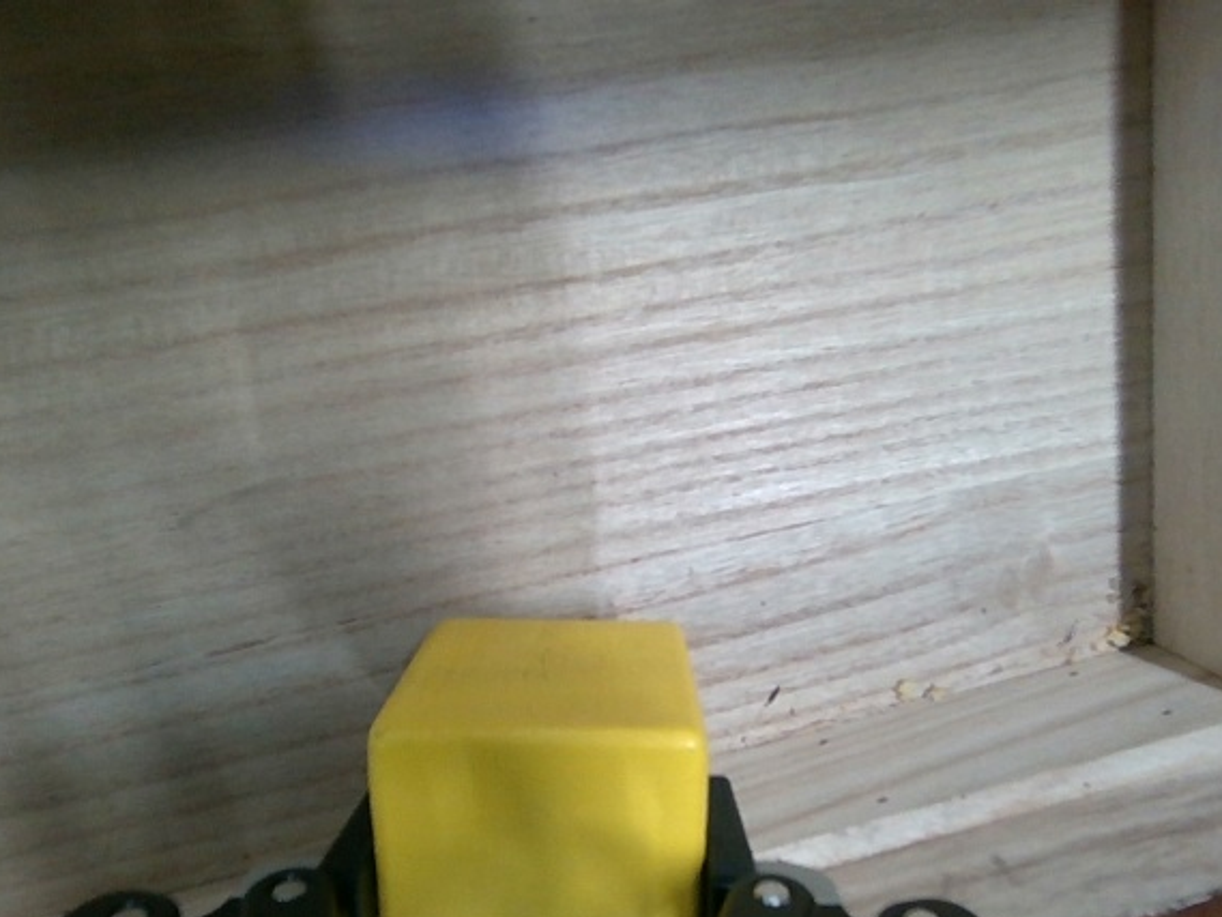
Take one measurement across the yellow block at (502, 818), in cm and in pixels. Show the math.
True size ≈ 4.8 cm
Edge pixels: (374, 818), (705, 818)
Size in the image = 705 - 374 = 331 px
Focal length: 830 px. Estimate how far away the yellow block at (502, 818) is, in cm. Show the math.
Distance from the camera = focal length * true size / size in the image = 830 * 4.8 / 331 = 12.0 cm
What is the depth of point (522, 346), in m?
0.17
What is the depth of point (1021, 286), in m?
0.19
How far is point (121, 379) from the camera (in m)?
0.16
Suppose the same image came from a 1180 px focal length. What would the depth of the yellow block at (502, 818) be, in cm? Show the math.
Distance from the camera = focal length * true size / size in the image = 1180 * 4.8 / 331 = 17.1 cm
